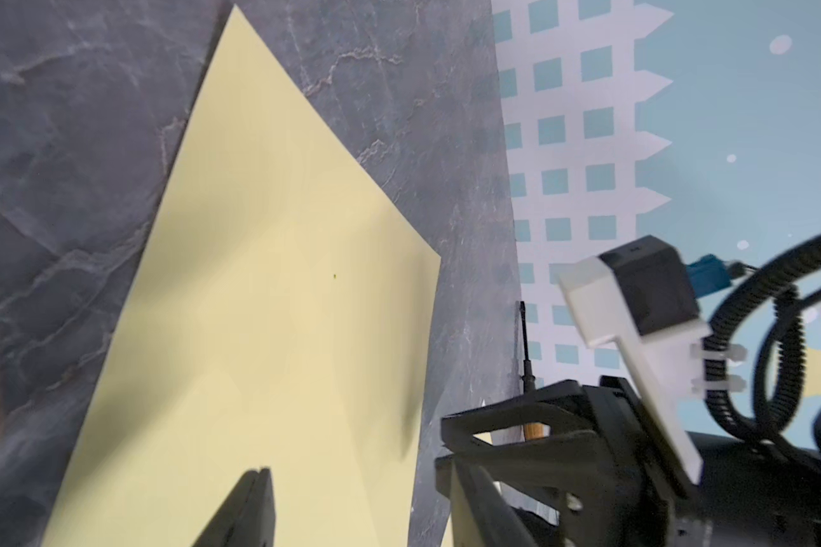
<question>how far do the fingers have to go forward to get to the yellow sheet at (268, 358)
In cm, please. Number only.</question>
<answer>4.9</answer>
<question>Could you tell me how far to the left or right the yellow sheet at (268, 358) is from the fingers (cm)? Number only. Positive means right.</question>
<answer>-2.9</answer>
